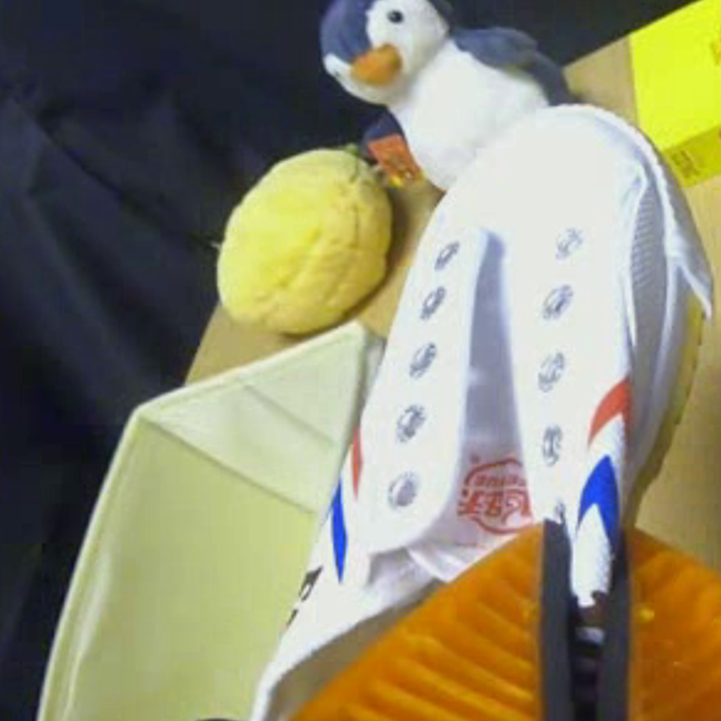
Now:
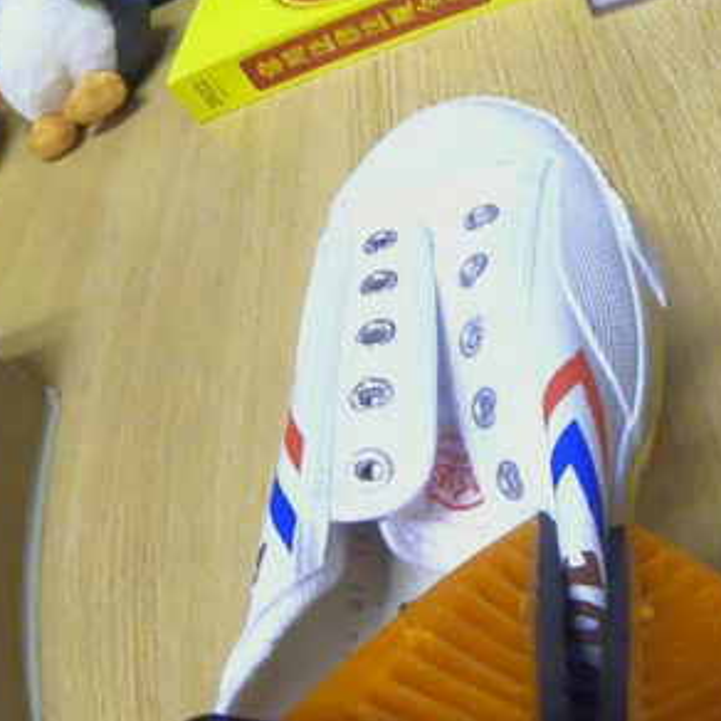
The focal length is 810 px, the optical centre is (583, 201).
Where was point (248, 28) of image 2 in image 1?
[720, 97]
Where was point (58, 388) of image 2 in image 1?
hidden
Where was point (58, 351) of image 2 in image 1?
hidden
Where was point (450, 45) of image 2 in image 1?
out of view
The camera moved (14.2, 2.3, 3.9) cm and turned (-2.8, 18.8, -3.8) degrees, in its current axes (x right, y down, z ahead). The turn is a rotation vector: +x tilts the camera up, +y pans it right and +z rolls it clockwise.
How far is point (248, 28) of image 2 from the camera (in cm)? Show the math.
Match in image 1: (720, 97)
Lens distortion: too large to triangulate
Depth by eye: about 48.1 cm
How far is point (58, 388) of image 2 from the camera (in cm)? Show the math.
Match in image 1: hidden, so can't triangulate
Depth by eye: about 35.7 cm
